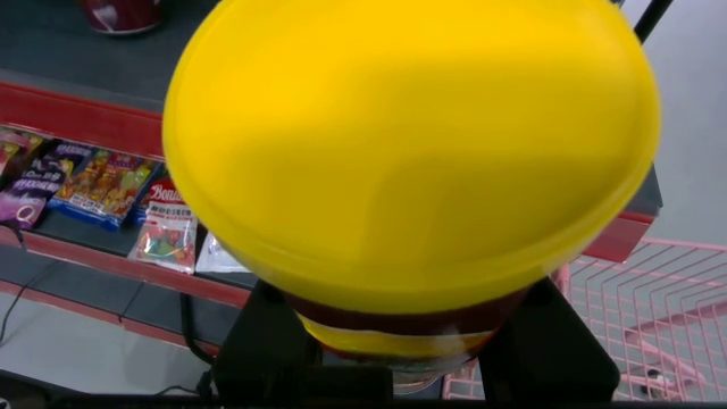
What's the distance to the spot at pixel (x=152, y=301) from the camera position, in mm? 1047 millimetres
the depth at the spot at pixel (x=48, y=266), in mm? 1104 millimetres
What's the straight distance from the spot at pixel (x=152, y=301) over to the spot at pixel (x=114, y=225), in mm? 452 millimetres
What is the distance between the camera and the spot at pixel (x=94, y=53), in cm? 32.0 centimetres
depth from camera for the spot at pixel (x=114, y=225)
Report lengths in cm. 68.4 centimetres
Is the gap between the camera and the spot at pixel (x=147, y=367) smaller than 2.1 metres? yes
